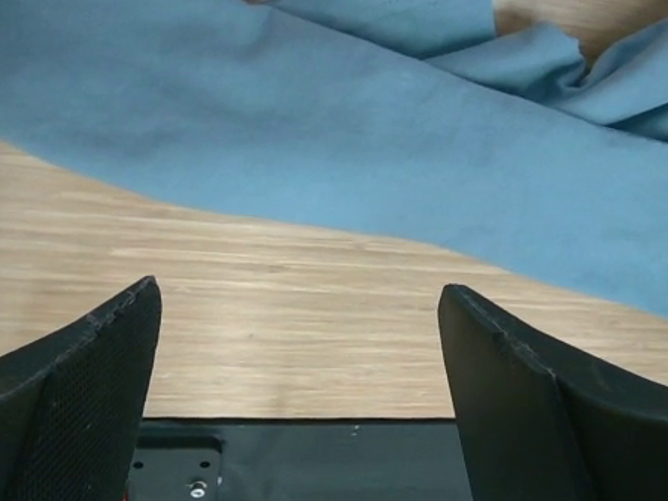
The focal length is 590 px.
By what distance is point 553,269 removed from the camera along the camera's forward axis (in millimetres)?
326

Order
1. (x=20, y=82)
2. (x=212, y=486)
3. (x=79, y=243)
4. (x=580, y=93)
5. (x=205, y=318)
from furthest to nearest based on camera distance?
1. (x=212, y=486)
2. (x=205, y=318)
3. (x=79, y=243)
4. (x=580, y=93)
5. (x=20, y=82)

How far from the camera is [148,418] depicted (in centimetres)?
35.2

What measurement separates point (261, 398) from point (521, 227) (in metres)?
0.182

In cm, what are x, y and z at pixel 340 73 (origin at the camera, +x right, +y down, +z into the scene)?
(0.3, -6.9, 22.4)

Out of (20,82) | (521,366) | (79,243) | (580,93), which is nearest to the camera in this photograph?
(521,366)

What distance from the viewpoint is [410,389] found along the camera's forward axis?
37.3 centimetres

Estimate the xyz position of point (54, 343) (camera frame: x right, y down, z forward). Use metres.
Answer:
(-0.048, 0.016, 0.099)

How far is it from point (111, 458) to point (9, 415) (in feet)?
0.140

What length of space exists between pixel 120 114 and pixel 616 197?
0.236 metres

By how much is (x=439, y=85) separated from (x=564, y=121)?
5.7 centimetres

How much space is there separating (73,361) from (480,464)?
0.079m

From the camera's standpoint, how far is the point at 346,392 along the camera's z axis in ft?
1.200

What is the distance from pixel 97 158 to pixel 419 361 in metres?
0.223

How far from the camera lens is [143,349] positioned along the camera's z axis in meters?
0.133

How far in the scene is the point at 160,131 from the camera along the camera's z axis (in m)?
0.228

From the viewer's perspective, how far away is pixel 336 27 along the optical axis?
230 mm

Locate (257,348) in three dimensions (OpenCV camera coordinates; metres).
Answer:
(-0.044, 0.055, 0.334)

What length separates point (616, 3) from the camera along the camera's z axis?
25.3cm

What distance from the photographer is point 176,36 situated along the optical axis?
8.56 inches

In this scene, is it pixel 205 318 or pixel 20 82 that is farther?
pixel 205 318

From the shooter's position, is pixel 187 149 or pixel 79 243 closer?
pixel 187 149

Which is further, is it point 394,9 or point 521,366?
point 394,9
